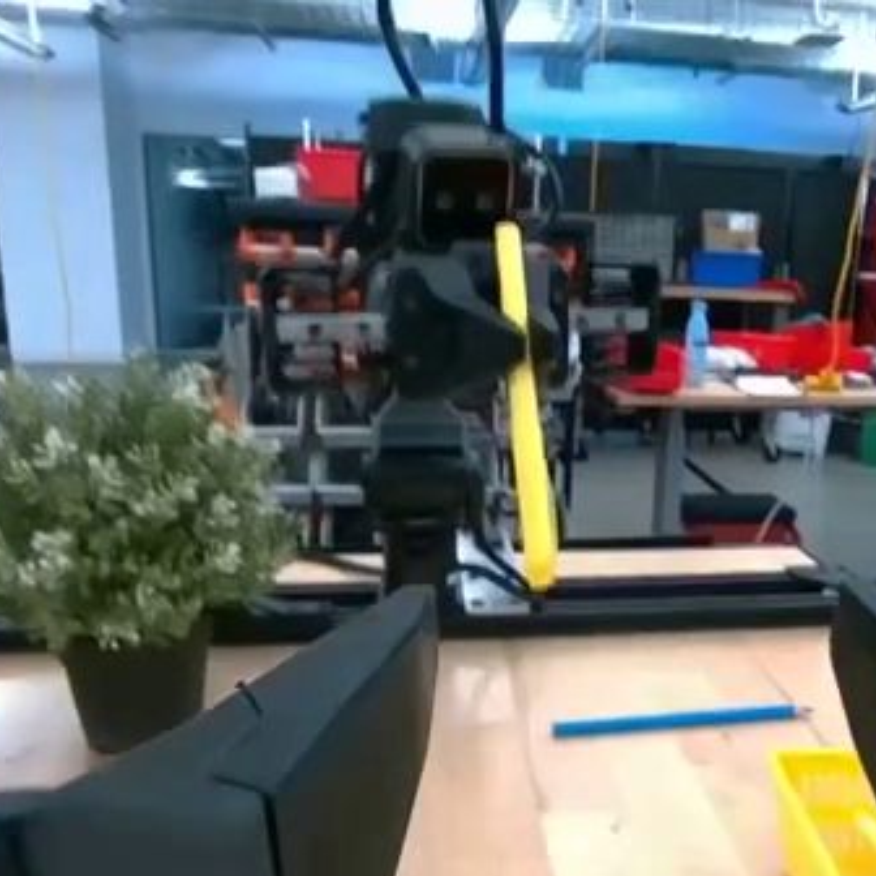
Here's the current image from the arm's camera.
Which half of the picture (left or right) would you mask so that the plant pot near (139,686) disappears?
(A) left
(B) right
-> A
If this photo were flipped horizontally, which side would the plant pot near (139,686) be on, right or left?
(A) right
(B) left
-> A
